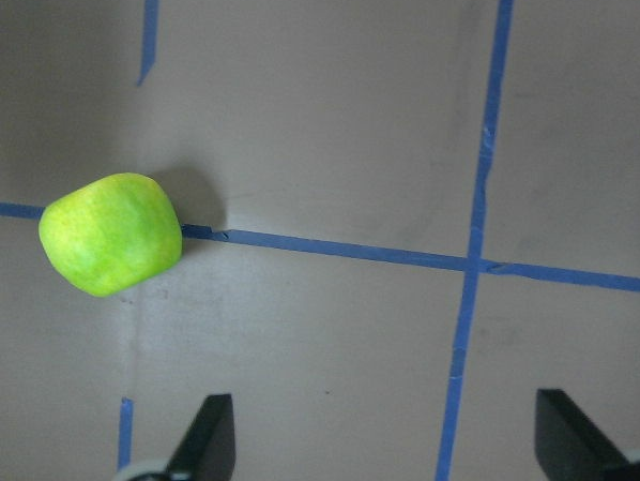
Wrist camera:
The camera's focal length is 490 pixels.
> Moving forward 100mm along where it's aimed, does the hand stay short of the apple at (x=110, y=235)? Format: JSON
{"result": true}
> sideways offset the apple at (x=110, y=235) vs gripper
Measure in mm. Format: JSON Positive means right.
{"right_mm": -155}
